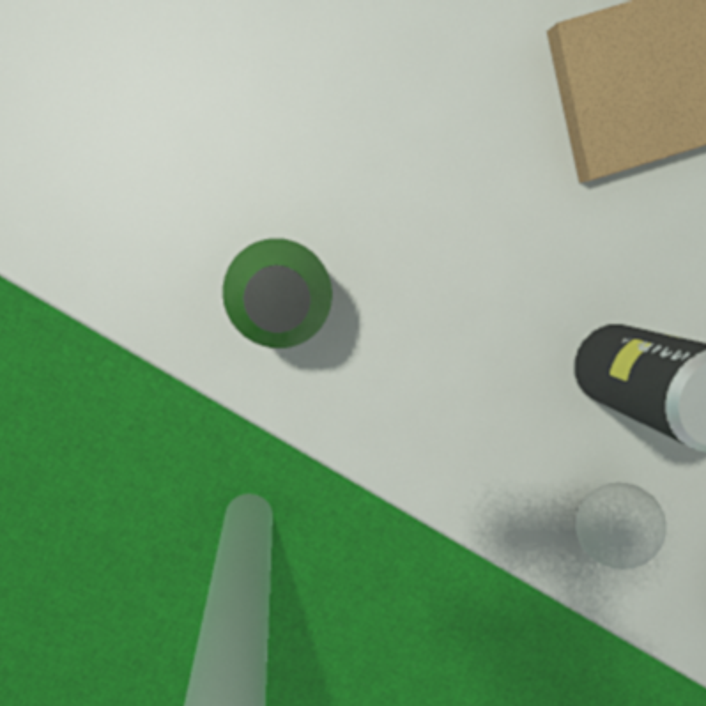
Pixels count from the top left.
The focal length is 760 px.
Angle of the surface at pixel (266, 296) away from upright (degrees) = 90°
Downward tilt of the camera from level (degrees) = 81°
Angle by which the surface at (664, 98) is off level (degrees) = 0°
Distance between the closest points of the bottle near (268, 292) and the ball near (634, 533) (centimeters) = 21 cm
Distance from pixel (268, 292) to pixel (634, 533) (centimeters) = 28 cm
